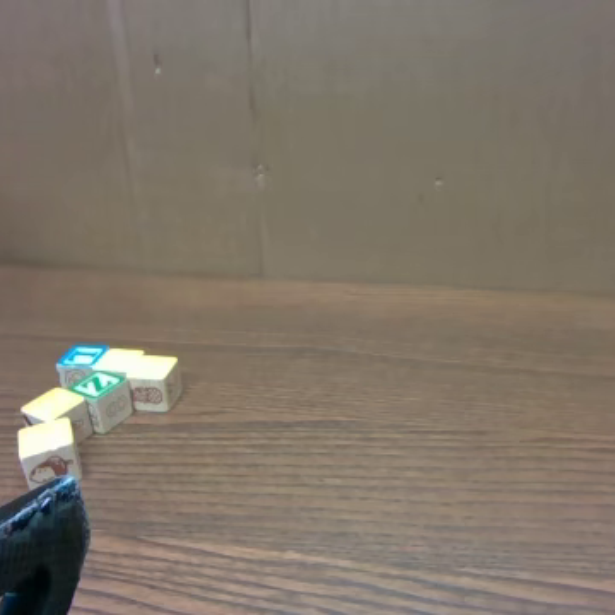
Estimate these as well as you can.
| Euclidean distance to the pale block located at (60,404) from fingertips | 34.2 cm. |
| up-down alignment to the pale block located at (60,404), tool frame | Down by 14.4 cm. |
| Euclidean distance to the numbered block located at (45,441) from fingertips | 31.0 cm. |
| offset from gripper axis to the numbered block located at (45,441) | Left by 18.8 cm / down by 14.5 cm. |
